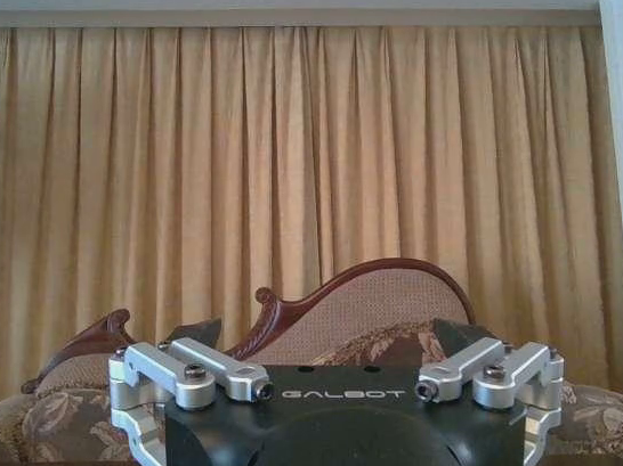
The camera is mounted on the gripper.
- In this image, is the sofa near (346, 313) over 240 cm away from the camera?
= No.
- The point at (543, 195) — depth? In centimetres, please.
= 236.5
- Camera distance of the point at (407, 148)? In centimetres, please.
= 237.0
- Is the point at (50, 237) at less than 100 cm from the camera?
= No.
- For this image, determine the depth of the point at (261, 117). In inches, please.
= 91.1
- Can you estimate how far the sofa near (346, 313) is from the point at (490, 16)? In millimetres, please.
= 1787
